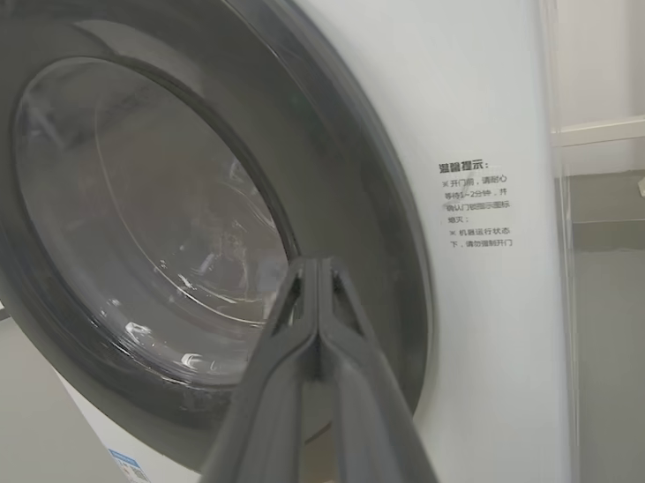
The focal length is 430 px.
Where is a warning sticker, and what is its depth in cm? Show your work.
Pixel: (475, 193)
Edge pixels: (441, 209), (512, 201)
Span in pixels = √((512 − 441)² + (209 − 201)²) = 71 px
True span ≈ 3.3 cm
Distance from the camera = focal length × true span ÷ span in pixels = 430 × 3.3 ÷ 71 = 20.0 cm
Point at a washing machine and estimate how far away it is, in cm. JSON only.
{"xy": [216, 65], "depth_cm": 22.1}
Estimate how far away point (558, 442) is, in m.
0.25
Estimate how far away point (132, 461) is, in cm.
60.7
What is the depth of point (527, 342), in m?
0.23
